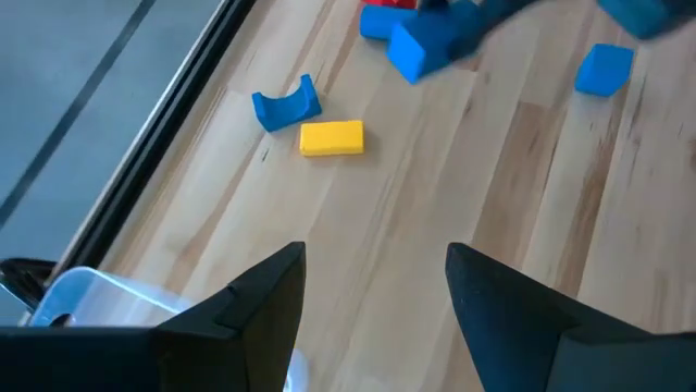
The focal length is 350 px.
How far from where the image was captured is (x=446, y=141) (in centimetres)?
33.3

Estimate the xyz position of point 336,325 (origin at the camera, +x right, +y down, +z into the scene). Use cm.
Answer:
(-1.2, 10.6, 29.6)

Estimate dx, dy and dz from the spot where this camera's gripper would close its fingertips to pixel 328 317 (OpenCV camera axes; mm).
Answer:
(-28, 81, 189)

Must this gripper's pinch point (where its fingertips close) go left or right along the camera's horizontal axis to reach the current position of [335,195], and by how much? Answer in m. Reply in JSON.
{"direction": "left", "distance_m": 0.024}

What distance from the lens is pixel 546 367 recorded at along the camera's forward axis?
0.210 feet

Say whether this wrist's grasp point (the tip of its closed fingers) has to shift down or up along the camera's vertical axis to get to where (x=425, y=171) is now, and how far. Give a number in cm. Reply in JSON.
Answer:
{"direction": "up", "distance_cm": 4.5}

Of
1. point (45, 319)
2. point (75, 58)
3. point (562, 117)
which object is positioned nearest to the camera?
point (45, 319)

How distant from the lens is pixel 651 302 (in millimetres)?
267

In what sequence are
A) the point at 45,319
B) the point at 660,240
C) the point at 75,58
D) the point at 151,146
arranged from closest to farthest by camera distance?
the point at 45,319, the point at 660,240, the point at 151,146, the point at 75,58

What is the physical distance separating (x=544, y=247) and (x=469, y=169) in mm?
91

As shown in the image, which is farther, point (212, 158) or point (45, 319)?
point (212, 158)

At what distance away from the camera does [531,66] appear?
344 mm

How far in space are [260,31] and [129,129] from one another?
139.4 centimetres

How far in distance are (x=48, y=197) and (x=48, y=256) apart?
0.259 metres

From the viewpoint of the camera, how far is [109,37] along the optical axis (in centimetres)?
170.7

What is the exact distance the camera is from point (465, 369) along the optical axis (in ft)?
0.891

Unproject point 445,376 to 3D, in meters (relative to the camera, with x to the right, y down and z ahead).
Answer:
(0.074, 0.137, 0.272)

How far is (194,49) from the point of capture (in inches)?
15.53

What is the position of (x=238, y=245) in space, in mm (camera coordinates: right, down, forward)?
(-105, 43, 331)

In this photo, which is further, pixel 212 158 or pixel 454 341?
pixel 212 158

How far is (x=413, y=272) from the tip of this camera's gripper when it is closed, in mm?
200

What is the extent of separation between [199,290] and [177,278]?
2.6 cm

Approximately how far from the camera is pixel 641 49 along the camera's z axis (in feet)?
1.091

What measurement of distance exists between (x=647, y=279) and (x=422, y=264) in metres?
0.174

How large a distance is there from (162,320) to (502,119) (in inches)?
14.41

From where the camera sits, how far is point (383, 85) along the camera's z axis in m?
0.363
